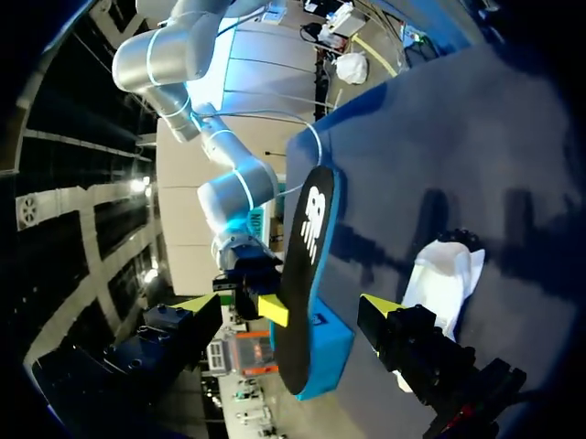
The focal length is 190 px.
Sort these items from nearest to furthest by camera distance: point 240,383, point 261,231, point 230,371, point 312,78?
point 261,231, point 312,78, point 230,371, point 240,383

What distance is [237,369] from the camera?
2316 millimetres

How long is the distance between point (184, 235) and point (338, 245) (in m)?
2.194

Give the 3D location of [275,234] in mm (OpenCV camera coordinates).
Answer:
(-158, 102, 1883)

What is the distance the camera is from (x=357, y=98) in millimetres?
427

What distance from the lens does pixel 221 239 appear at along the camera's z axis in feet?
1.222

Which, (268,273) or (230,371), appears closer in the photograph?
(268,273)

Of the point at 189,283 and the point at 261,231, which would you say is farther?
the point at 189,283

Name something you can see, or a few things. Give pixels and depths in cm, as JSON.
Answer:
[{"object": "insole", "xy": [306, 265], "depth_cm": 15.6}, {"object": "shoe", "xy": [444, 278], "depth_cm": 16.6}]

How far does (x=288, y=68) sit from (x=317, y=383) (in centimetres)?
279.5

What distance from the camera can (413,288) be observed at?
21.4cm

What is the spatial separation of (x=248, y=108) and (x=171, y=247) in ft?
6.350

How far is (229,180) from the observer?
38.8 centimetres

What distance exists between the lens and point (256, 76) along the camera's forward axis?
1.731m

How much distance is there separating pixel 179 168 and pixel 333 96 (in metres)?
1.910

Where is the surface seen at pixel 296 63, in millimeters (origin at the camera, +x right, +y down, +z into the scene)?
(62, -2040, 1830)

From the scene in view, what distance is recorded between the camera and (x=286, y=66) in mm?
1802

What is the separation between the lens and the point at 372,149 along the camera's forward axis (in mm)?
405
